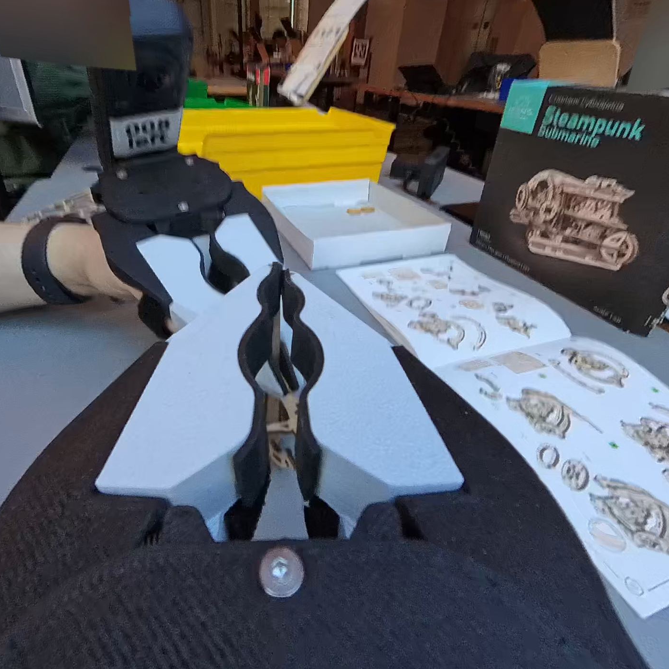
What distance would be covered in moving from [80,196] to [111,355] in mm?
402

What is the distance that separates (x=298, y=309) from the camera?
0.120 metres

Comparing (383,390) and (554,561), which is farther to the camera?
(383,390)

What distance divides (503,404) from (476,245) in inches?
10.63

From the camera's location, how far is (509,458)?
0.247 ft

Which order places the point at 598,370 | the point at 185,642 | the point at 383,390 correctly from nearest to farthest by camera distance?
the point at 185,642
the point at 383,390
the point at 598,370

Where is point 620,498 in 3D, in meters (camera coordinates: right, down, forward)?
(0.142, 0.080, 0.224)

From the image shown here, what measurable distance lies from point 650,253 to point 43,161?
3.947 ft

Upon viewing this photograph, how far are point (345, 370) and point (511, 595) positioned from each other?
1.86 inches

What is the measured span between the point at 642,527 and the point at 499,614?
0.695 ft

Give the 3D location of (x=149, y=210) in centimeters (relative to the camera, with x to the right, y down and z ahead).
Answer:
(-9.8, -6.7, 18.6)

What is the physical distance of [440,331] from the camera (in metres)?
0.311

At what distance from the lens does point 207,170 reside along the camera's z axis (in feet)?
0.701

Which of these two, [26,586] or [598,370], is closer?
[26,586]

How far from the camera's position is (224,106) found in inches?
33.57

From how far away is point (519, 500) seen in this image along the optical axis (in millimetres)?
69

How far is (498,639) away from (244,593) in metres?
0.030

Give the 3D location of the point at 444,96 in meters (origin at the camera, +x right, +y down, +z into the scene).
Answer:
(0.605, -1.372, 2.159)

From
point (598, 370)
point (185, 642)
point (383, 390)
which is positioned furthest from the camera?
point (598, 370)

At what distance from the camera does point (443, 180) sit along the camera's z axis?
2.337ft

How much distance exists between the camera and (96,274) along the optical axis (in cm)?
24.1

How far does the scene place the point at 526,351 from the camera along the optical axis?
307 millimetres
